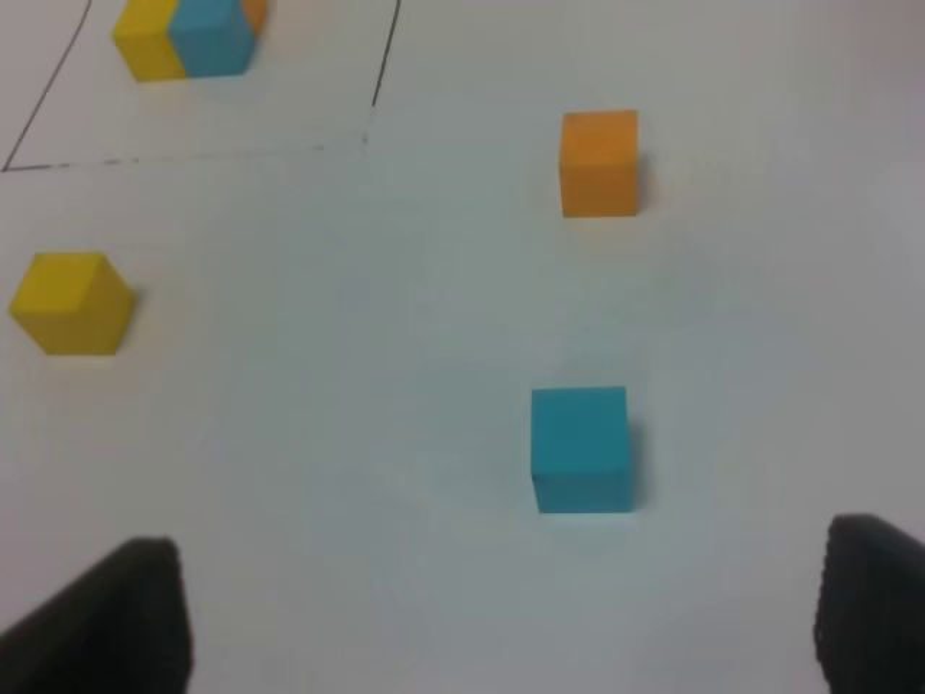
(1) If this photo were rotated 90 degrees clockwise, would the yellow block at (x=72, y=302) be above or below the orange cube at (x=599, y=155)? Format: JSON
Solution: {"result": "above"}
(2) Suppose a hand passes sideways just in front of the lens, blocking the yellow block at (x=72, y=302) earlier than the sky-blue cube at (x=580, y=437). From which side, left or right, did it enter? Format: JSON
Solution: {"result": "left"}
(3) Were the photo printed and hung upside down on a wall, which of the orange cube at (x=599, y=155) or the yellow block at (x=72, y=302) would be seen nearer the ceiling? Format: JSON
Solution: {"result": "the yellow block"}
(4) If the wrist camera were remounted upside down, on which side of the orange cube at (x=599, y=155) would the gripper show up in its photos, right or left? Format: JSON
Solution: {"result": "right"}
